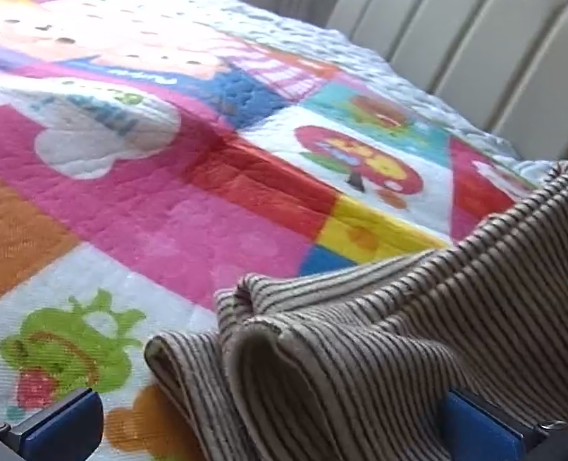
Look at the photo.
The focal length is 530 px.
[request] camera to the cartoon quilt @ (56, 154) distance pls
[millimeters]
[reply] 279
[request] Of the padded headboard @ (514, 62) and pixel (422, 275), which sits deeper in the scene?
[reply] padded headboard @ (514, 62)
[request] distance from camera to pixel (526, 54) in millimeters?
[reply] 892
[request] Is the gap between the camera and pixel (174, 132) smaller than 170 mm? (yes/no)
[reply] no
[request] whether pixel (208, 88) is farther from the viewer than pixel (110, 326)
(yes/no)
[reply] yes
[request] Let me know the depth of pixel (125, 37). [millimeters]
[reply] 582
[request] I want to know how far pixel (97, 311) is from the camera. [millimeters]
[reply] 205
